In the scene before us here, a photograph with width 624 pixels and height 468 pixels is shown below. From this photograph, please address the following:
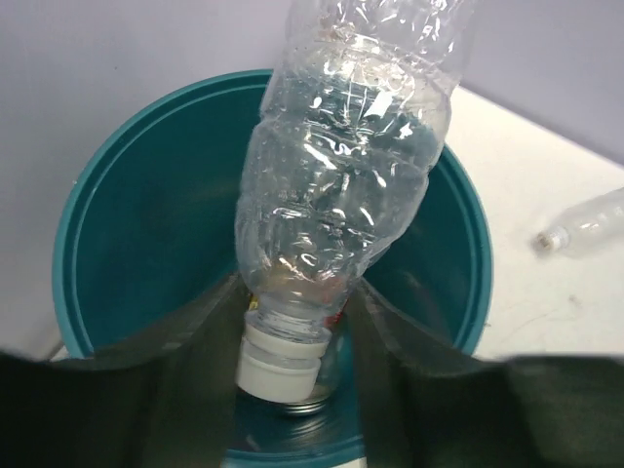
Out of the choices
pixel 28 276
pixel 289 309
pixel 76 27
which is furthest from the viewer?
pixel 28 276

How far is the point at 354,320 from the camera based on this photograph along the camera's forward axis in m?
0.121

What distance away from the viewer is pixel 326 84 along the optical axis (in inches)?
5.63

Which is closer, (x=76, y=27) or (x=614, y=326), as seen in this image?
(x=76, y=27)

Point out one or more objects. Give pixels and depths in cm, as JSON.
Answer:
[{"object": "white screw cap", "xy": [281, 369], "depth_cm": 13.4}, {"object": "round teal-blue plastic bin", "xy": [127, 224], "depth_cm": 27.3}]

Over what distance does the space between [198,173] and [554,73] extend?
52.8cm

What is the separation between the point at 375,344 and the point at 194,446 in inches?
1.89

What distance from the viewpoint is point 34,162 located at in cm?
31.3

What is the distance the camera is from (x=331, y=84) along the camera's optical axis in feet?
0.468

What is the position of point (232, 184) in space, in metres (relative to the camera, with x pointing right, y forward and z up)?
(-0.072, 0.355, 0.050)

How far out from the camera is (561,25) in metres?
0.490

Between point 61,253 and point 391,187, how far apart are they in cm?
18.2

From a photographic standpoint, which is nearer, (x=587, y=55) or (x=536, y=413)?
(x=536, y=413)

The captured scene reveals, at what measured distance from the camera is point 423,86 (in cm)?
14.7

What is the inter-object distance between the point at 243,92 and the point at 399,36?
0.152 metres

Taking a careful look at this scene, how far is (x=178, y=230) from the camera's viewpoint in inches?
13.53

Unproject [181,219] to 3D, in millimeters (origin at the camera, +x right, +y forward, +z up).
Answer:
(-113, 338, 16)

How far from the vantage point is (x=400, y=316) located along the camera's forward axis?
0.328 feet
